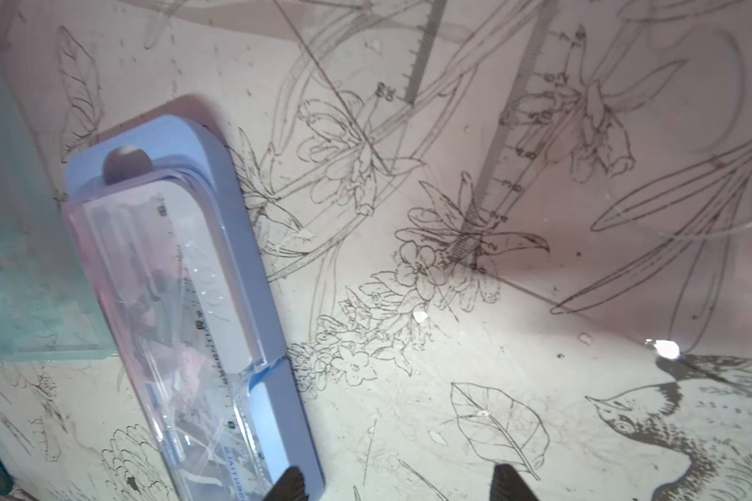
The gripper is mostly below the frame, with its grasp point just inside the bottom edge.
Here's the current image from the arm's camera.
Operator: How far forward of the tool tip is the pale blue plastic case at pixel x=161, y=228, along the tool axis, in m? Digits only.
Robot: 0.088
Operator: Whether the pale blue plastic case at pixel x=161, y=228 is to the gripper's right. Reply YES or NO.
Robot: NO
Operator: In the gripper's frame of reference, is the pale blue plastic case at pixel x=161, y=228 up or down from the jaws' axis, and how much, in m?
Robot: 0.038 up
